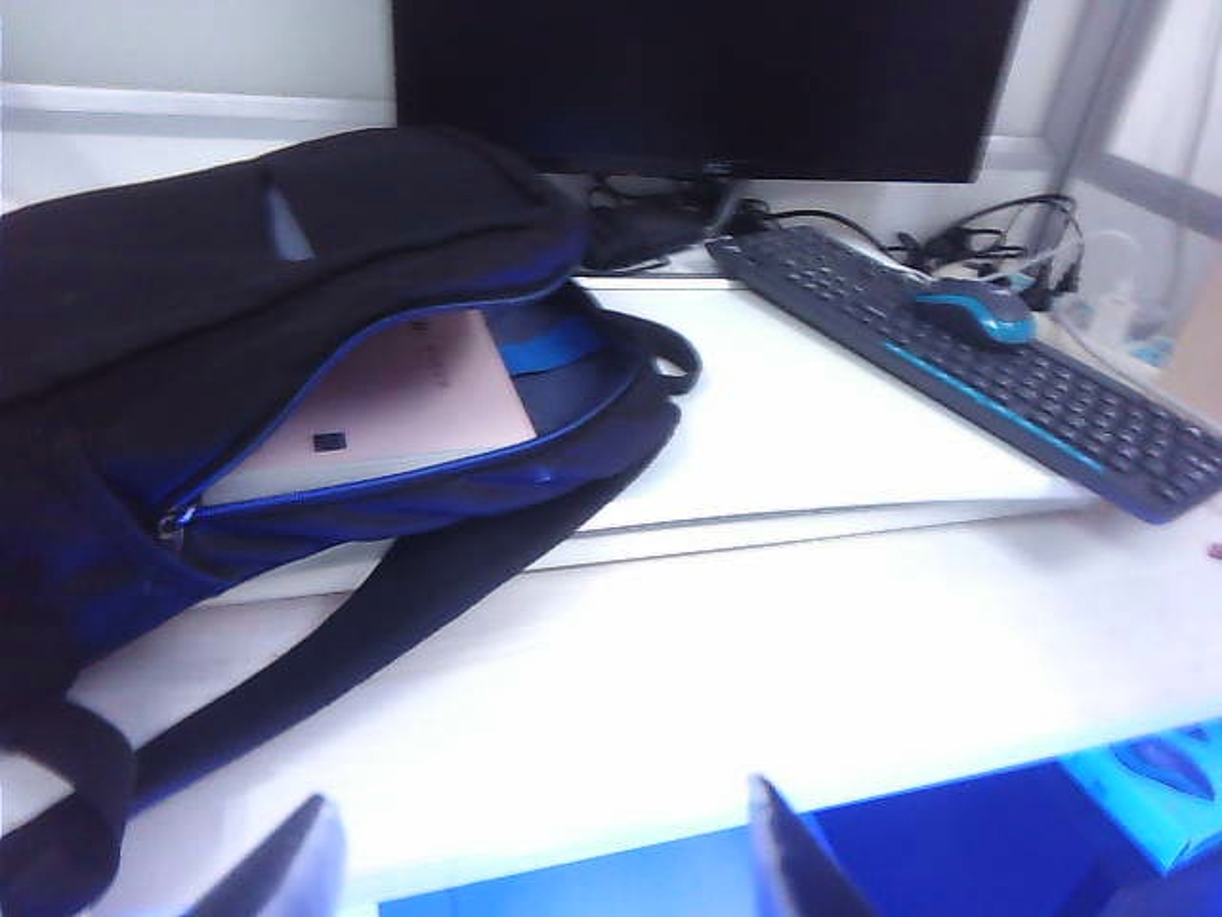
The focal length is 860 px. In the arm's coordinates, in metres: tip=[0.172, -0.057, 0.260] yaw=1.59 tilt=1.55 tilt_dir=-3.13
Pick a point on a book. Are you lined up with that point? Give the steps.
Book: at (401, 400)
Where the gripper would land, going straight down: below the picture
Gap right in the picture ≈ -0.099 m
Gap up in the picture ≈ 0.362 m
Picture right, in the arm's axes = (cos(yaw), sin(yaw)) = (cos(1.59), sin(1.59)) = (-0.019, 1.000)
Picture up, in the arm's axes = (-sin(yaw), cos(yaw)) = (-1.000, -0.019)
Move = gap right × picture right + gap up × picture up = -0.099 × (-0.019, 1.000) + 0.362 × (-1.000, -0.019) = (-0.360, -0.106) m
New position = tip + move = (0.172, -0.057) + (-0.360, -0.106) = (-0.188, -0.163) m
Distance to move = √((-0.360)² + (-0.106)²) = 0.375 m
Lined up (within 0.02 m)? 0.375 ≥ 0.02, so no
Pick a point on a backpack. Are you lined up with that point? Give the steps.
Backpack: at (231, 342)
Where the gripper would land, going straight down: below the picture
Gap right in the picture ≈ -0.149 m
Gap up in the picture ≈ 0.275 m
Picture right, in the arm's axes = (cos(yaw), sin(yaw)) = (cos(1.59), sin(1.59)) = (-0.019, 1.000)
Picture up, in the arm's axes = (-sin(yaw), cos(yaw)) = (-1.000, -0.019)
Move = gap right × picture right + gap up × picture up = -0.149 × (-0.019, 1.000) + 0.275 × (-1.000, -0.019) = (-0.272, -0.154) m
New position = tip + move = (0.172, -0.057) + (-0.272, -0.154) = (-0.100, -0.211) m
Distance to move = √((-0.272)² + (-0.154)²) = 0.313 m
Lined up (within 0.02 m)? 0.313 ≥ 0.02, so no
